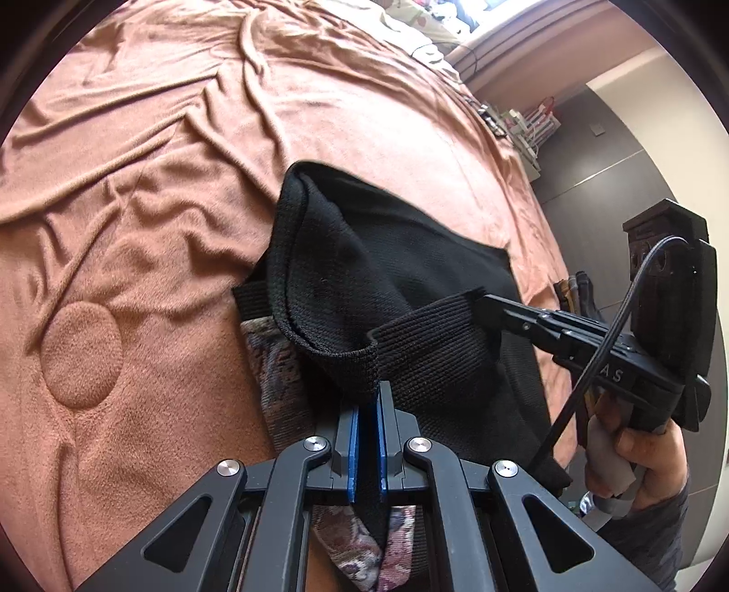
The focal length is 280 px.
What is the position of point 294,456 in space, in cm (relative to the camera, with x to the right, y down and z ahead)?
(-2.1, 4.1, 7.3)

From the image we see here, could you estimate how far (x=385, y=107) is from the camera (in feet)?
1.046

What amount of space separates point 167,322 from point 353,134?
250 mm

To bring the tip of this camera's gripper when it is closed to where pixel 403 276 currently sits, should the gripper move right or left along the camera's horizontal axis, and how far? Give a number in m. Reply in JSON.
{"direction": "right", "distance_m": 0.026}

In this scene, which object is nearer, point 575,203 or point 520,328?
point 520,328

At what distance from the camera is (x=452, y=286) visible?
0.706 feet

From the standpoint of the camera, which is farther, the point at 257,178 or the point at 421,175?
the point at 421,175

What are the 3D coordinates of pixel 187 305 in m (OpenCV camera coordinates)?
(-0.084, -0.005, 0.113)

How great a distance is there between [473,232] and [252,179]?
0.262m

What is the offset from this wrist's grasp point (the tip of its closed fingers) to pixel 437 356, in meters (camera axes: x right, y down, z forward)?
(0.037, -0.014, 0.011)

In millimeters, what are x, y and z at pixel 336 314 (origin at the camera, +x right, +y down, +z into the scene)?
(-14, -1, 127)

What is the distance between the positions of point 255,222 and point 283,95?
0.172 m

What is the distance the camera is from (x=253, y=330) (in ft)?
0.394

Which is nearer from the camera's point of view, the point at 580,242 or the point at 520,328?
the point at 520,328

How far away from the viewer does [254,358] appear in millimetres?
119

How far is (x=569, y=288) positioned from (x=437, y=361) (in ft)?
1.574

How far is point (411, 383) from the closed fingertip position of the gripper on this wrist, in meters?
0.023

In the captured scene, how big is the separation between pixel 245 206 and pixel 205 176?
35 millimetres

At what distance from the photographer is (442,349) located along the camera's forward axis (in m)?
0.144

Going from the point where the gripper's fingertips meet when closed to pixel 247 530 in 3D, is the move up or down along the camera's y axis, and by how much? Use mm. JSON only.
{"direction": "down", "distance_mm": 22}

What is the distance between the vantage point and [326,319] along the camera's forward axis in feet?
0.403

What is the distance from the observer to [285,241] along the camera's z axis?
4.76 inches

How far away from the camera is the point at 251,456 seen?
0.113m

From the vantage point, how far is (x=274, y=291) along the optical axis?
0.110 m

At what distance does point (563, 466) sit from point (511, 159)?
24.81 inches

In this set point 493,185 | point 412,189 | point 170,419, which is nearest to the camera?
point 170,419

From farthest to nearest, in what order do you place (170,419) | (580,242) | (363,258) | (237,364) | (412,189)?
(580,242), (412,189), (363,258), (237,364), (170,419)
